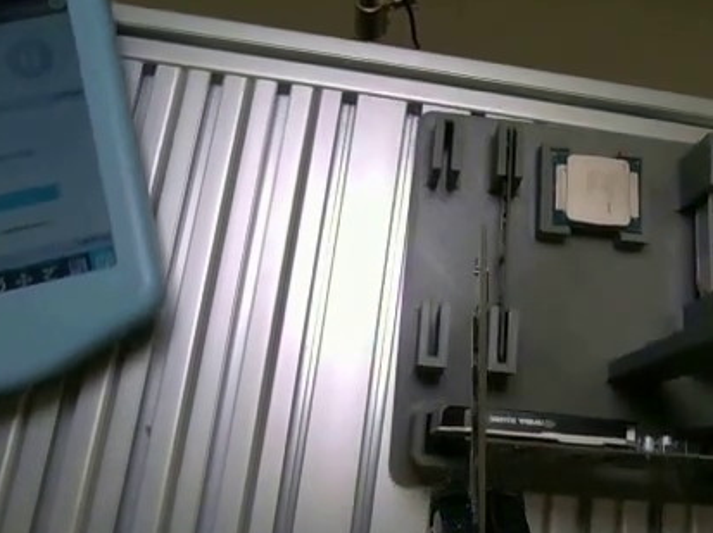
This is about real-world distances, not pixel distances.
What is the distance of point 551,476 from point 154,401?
0.697 ft

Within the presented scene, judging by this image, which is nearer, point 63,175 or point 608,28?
point 63,175

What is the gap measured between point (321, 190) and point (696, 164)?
0.709ft

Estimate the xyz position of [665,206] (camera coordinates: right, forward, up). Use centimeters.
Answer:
(18.5, 39.3, 3.7)

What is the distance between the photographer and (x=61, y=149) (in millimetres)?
365

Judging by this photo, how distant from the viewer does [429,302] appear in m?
0.361

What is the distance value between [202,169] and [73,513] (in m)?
0.197

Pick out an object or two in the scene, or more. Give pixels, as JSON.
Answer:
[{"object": "ram", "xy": [480, 366]}]

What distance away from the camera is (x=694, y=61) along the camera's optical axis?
4.601 ft

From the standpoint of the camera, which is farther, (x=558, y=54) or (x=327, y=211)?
(x=558, y=54)

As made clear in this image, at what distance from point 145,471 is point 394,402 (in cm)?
13.2

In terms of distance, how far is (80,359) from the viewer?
33.9cm

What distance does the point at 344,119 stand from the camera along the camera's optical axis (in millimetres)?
422

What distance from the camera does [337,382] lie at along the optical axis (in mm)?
367

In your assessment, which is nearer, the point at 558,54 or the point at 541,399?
the point at 541,399

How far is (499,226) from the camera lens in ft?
1.271

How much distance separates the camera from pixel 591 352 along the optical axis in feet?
1.191

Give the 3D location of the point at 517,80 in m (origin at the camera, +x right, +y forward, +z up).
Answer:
(0.100, 0.425, 0.116)
